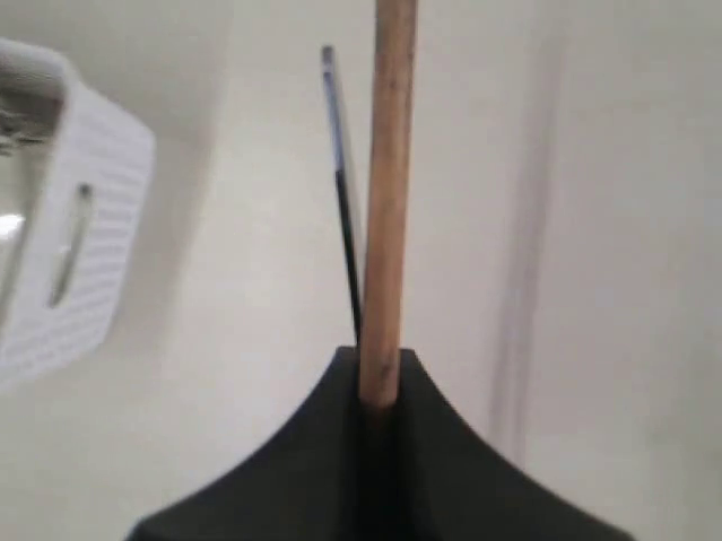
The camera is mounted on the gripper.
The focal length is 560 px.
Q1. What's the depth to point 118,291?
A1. 29.1 centimetres

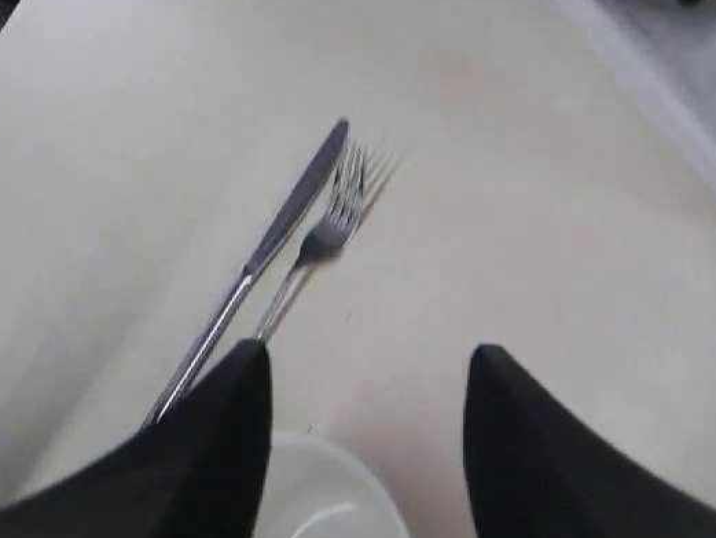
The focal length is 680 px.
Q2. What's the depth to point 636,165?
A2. 28.7 centimetres

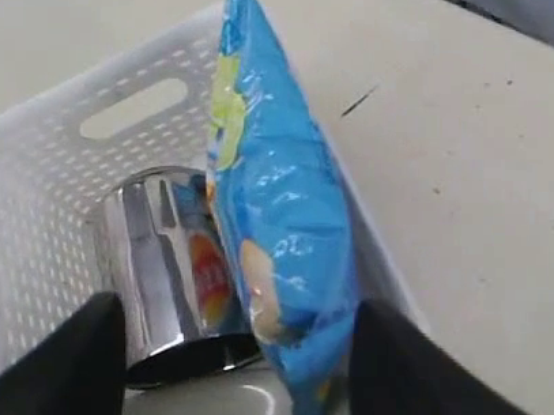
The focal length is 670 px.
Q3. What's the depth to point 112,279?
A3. 27.2 centimetres

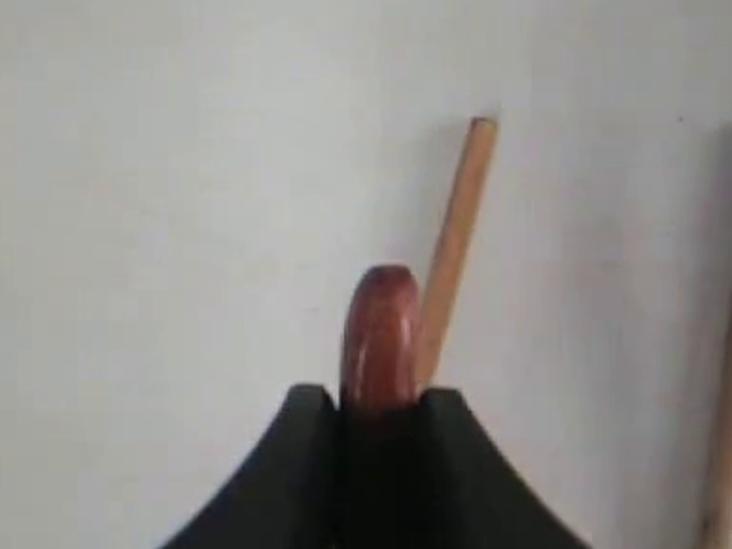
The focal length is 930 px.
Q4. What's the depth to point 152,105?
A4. 20.6 centimetres

